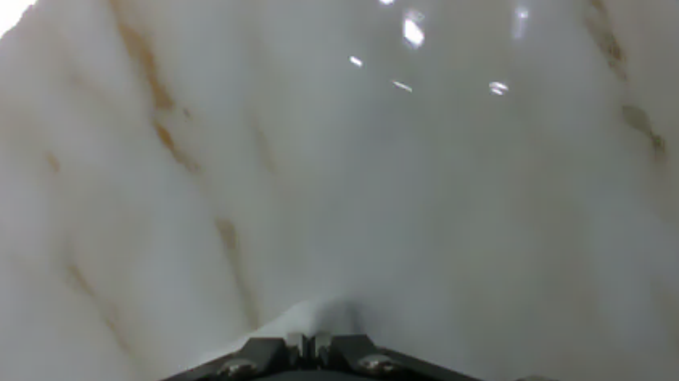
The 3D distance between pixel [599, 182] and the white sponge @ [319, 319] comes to 11.4 cm.
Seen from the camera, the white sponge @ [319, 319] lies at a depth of 27.2 cm.
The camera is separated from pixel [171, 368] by 27.3 cm.
